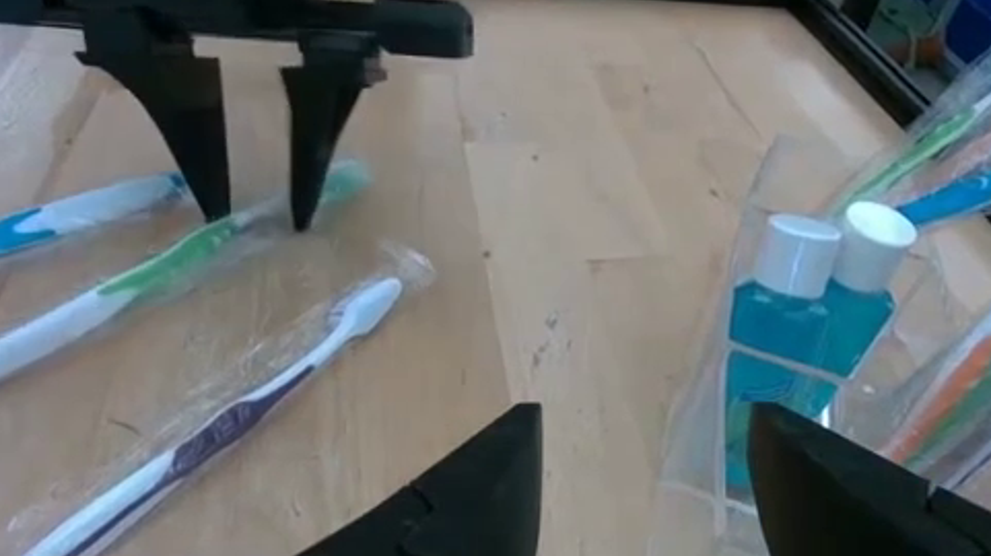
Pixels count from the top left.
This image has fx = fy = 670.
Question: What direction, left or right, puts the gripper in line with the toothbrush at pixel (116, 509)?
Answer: left

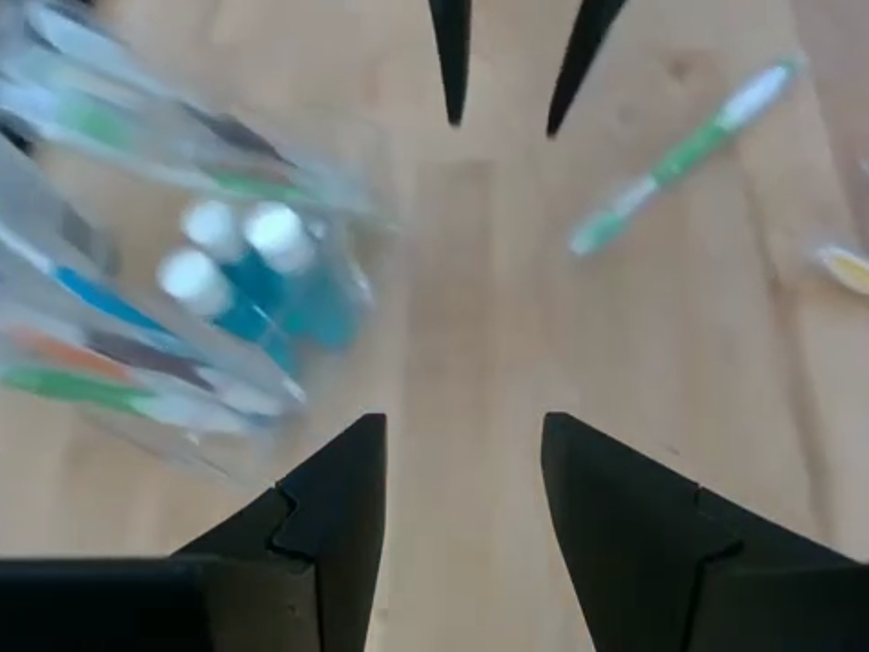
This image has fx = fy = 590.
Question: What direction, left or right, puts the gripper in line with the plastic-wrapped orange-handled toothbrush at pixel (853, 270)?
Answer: right

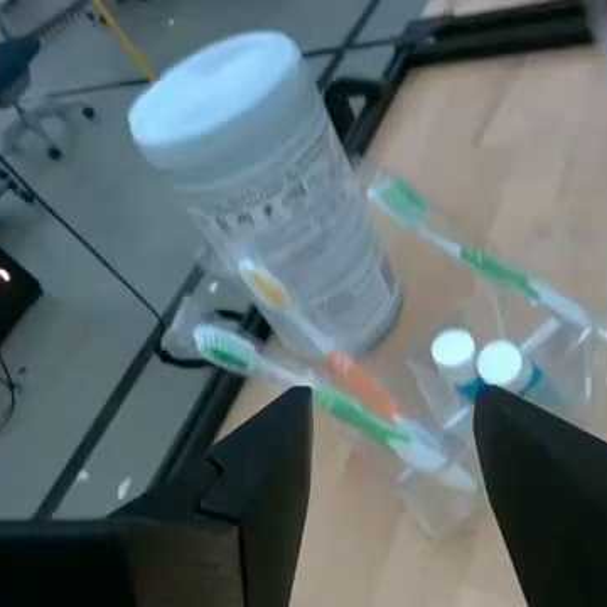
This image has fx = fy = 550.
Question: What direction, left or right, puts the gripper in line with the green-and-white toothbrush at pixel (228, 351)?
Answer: left

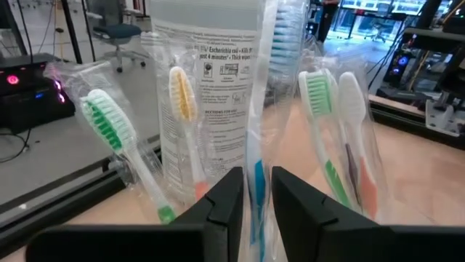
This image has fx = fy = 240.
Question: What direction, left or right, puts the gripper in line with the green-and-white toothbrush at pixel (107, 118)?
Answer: left

